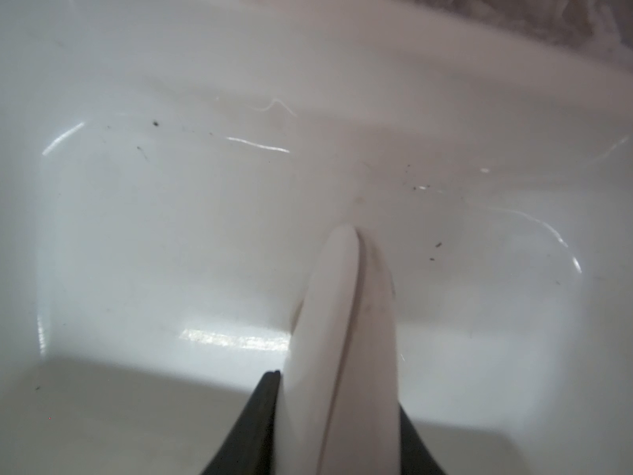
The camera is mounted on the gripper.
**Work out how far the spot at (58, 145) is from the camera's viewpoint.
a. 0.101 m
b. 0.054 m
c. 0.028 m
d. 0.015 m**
a

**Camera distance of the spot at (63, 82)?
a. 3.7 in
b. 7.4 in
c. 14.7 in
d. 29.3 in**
a

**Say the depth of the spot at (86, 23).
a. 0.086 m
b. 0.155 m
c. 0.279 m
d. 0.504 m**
a

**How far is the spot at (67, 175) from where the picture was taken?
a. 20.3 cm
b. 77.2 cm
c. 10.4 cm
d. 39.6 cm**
c

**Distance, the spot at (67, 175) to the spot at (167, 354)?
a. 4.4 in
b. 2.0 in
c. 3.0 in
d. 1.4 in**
c

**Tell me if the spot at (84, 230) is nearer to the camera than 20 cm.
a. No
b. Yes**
b

